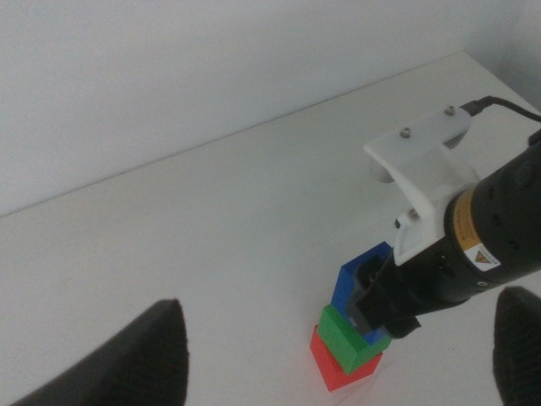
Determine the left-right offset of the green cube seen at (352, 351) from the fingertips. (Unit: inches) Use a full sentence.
The arm's lateral step to align the jaws with the green cube seen at (352, 351) is 0.6 inches right.

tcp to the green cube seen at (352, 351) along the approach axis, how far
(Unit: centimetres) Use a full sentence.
The forward distance from the fingertips along the approach axis to the green cube seen at (352, 351) is 25.3 centimetres.

